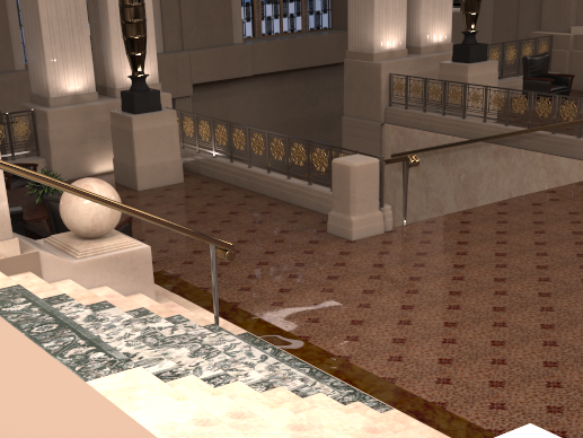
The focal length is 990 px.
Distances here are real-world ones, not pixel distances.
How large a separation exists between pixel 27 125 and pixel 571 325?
9008 millimetres

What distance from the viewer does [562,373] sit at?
740cm

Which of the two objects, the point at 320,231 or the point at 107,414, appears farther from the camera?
the point at 320,231

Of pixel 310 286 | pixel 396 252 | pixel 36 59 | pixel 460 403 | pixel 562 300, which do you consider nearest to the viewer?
pixel 460 403

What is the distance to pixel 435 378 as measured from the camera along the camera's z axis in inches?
290

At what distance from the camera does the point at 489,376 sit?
7377 millimetres

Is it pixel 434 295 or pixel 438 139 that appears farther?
pixel 438 139

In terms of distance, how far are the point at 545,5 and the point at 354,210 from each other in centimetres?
1115

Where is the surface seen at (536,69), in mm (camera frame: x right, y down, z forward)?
(4219, -2511, 18209)

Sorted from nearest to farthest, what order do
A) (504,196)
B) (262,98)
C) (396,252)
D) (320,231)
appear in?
1. (396,252)
2. (320,231)
3. (504,196)
4. (262,98)

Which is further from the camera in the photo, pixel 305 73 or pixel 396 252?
pixel 305 73

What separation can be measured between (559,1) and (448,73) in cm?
447

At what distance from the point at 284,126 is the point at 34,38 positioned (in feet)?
37.8

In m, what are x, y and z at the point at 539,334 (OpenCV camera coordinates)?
(2.01, 0.94, 8.13)

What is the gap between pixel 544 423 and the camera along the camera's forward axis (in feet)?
21.7

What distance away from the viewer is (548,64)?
727 inches

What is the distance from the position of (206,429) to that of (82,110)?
10227mm

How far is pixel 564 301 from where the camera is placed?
29.0 feet

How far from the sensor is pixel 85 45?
14.3 m

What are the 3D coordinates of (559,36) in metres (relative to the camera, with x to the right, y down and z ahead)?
(5.02, -3.33, 19.90)

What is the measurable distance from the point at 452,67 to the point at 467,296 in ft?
27.3

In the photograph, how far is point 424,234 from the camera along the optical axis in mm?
10999

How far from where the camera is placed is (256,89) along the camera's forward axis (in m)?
24.5
